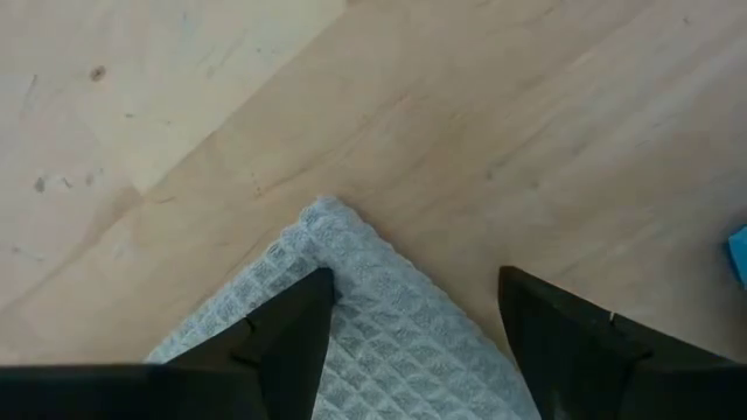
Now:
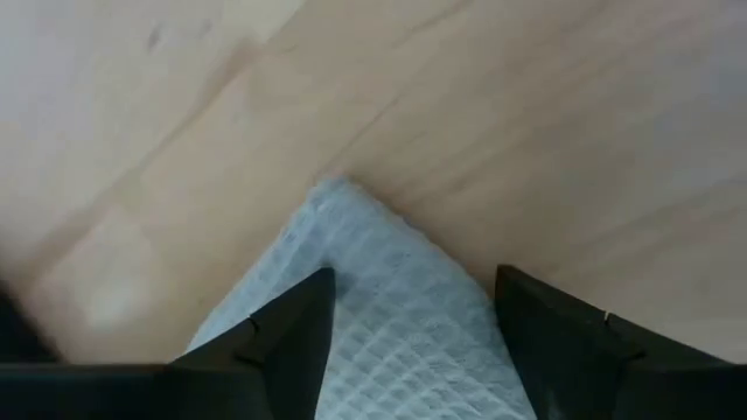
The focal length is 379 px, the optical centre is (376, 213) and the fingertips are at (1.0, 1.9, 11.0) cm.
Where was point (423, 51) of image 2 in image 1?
[281, 202]
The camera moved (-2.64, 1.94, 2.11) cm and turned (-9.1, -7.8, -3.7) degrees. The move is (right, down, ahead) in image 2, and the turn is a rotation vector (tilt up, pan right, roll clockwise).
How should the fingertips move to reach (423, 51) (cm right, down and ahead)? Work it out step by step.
Same point in image 1: (281, 202)
Lens distortion: small
Without the rotation = (281, 202) rotated by (9.1, 7.8, 3.7) degrees = (336, 137)
Shift in x = 336 - 423 = -87 px
Pixels from centre = 336 - 376 = -40 px
Depth = (focal length · move right - pixels from centre · move ahead) / shift = (379 · (-2.64) - (-40) · 2.11) / (-87) = (-1000.56 - (-84.4)) / (-87) = -916.16 / (-87) = 10.5 cm
Right of the camera = (x - centre x) · depth / focal length = (423 - 376) · 10.5 / 379 = 1.3 cm
Down from the camera = (y - centre y) · depth / focal length = (51 - 213) · 10.5 / 379 = -4.5 cm
From the fingertips = (right, down, depth) - fingertips = (1.3, -4.5, 10.5) - (1.0, 1.9, 11.0) = (0.3, -6.4, -0.5) cm
Between the fingers? no
